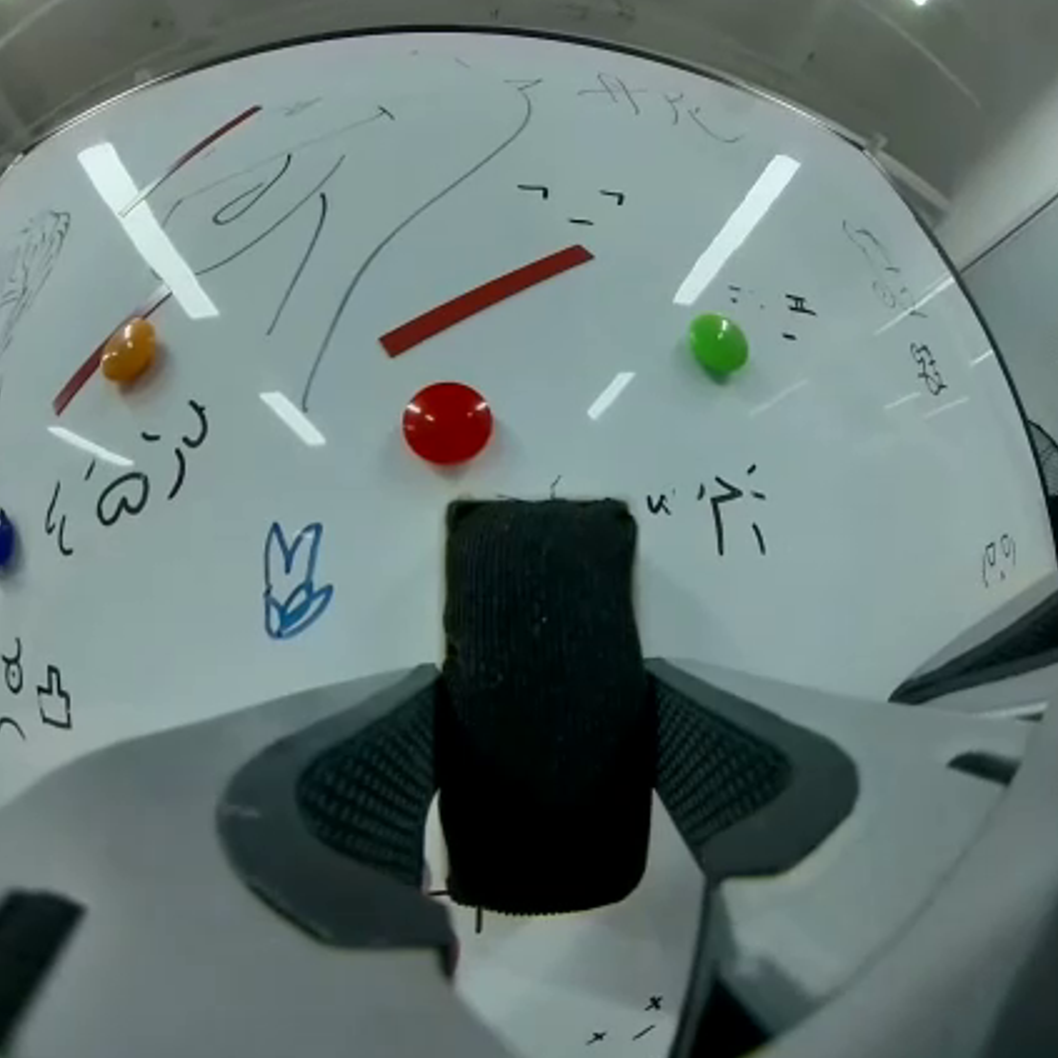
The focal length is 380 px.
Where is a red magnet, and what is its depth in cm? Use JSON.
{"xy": [448, 426], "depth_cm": 12.1}
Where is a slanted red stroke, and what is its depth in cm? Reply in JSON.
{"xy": [486, 303], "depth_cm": 14.5}
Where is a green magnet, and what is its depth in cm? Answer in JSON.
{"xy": [716, 346], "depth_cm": 14.9}
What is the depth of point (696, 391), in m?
0.152
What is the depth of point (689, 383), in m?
0.153
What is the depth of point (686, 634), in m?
0.125
